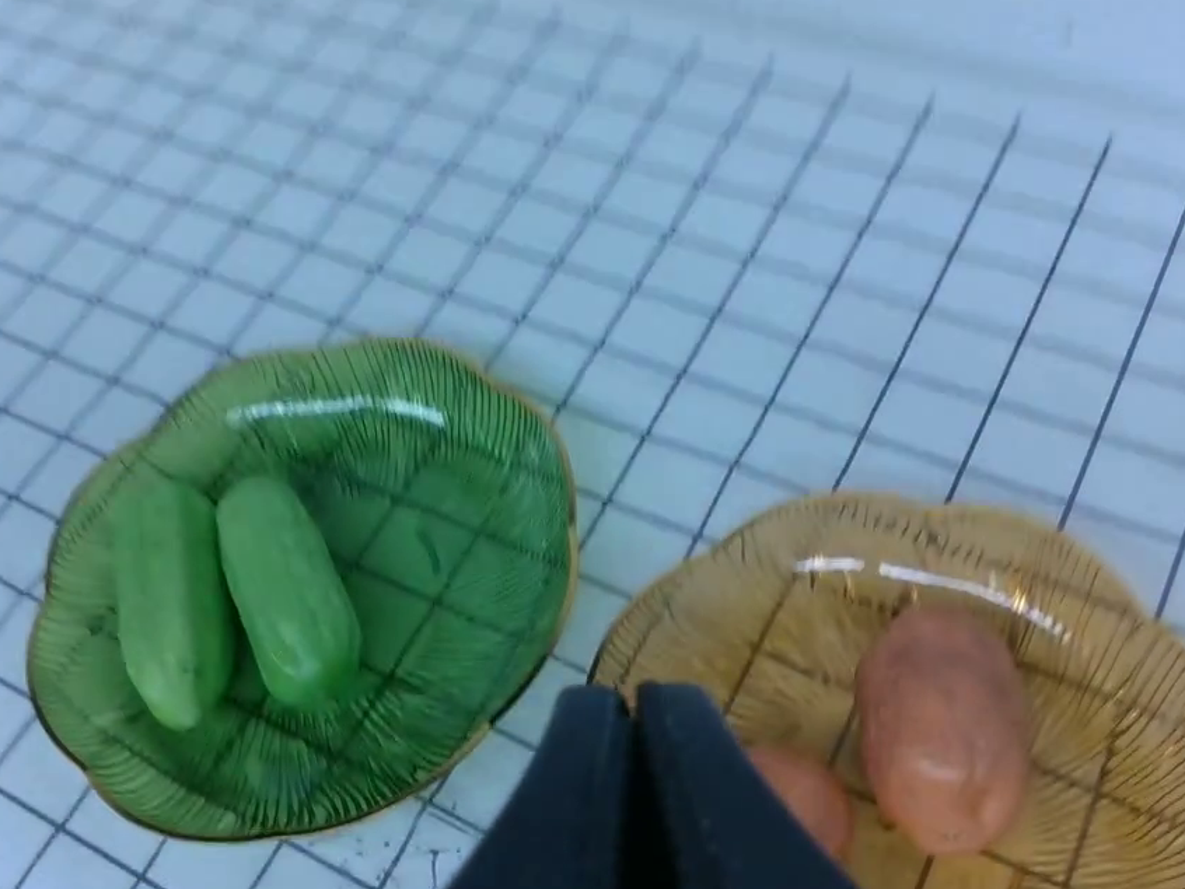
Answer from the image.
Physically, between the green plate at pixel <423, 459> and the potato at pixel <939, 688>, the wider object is the green plate.
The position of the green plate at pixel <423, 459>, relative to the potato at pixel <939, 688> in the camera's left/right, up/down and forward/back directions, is 20.7 cm to the left, 8.1 cm up and 16.3 cm forward.
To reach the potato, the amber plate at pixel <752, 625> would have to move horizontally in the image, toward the right.
